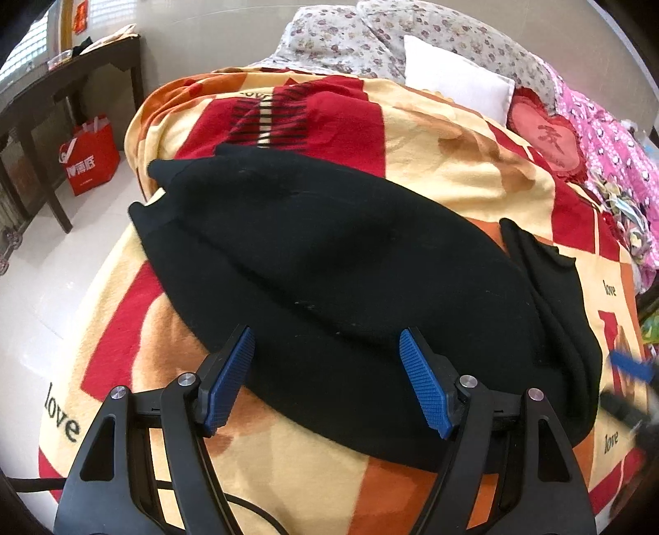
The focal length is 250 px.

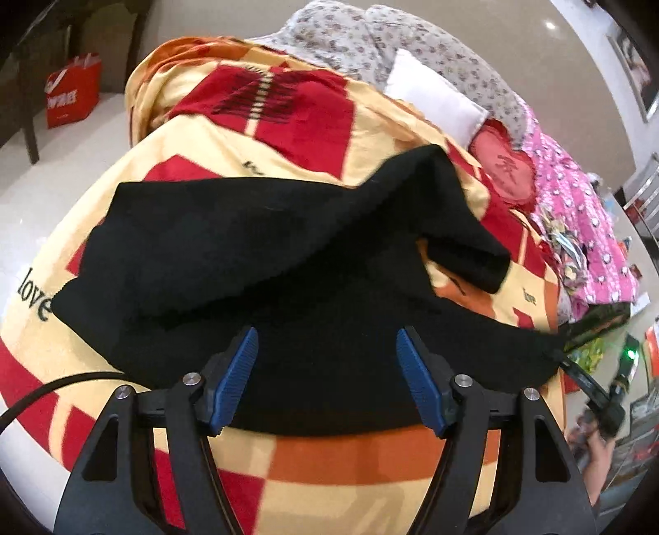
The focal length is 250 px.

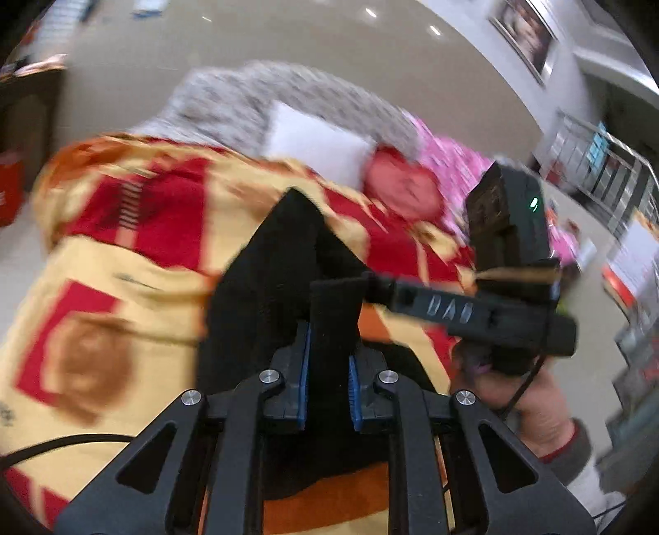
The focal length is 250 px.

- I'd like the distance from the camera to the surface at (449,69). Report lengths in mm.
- 1086 mm
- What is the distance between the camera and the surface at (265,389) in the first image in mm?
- 119 mm
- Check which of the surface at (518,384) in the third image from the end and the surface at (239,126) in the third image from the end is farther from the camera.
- The surface at (239,126) in the third image from the end
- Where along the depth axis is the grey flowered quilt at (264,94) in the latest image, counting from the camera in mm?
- 784 mm
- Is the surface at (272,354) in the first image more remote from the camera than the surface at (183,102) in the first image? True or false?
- False
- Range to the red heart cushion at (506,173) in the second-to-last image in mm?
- 758 mm
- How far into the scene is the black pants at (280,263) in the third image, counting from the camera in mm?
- 138 mm
